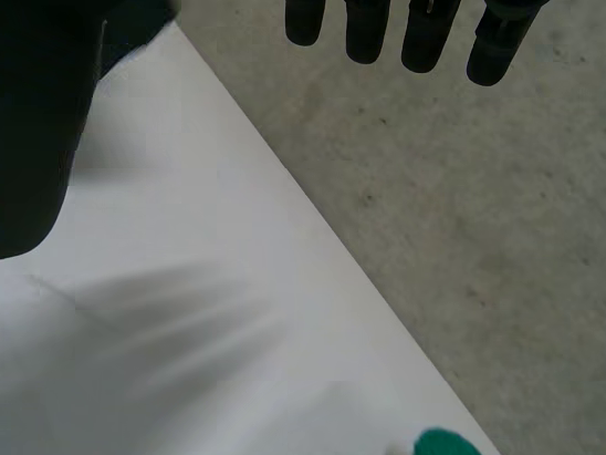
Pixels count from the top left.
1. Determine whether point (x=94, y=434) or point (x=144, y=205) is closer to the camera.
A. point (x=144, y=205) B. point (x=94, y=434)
B. point (x=94, y=434)
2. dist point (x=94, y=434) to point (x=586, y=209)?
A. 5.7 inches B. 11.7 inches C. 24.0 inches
C. 24.0 inches
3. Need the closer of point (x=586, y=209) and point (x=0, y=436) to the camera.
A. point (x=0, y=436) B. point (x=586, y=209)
A. point (x=0, y=436)
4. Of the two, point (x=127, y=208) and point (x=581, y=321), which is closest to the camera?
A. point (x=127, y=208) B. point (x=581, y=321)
A. point (x=127, y=208)
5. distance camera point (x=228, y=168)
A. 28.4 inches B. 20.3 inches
B. 20.3 inches
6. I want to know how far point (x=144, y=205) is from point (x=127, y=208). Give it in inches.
0.8 inches.
